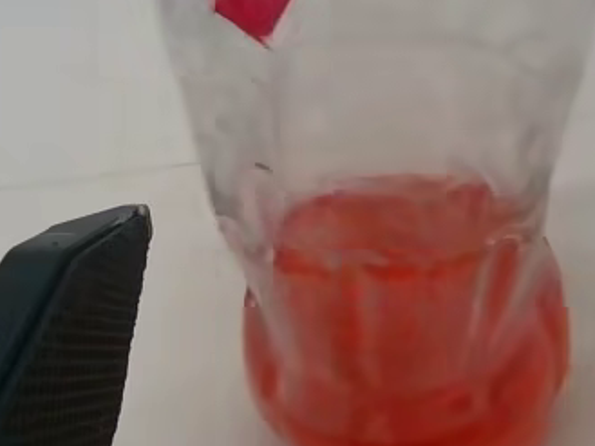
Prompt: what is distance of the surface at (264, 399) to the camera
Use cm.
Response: Its depth is about 11.9 centimeters.

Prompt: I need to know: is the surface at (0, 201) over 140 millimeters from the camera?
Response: yes

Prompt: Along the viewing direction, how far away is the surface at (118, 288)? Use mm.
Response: Roughly 91 millimeters from the viewpoint.

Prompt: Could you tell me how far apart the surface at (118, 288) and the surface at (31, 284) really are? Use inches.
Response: I'd say 0.7 inches.

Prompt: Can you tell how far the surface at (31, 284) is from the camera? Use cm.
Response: 7.3 centimeters or so.

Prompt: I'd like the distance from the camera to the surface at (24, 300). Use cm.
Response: Depth: 7.0 centimeters.

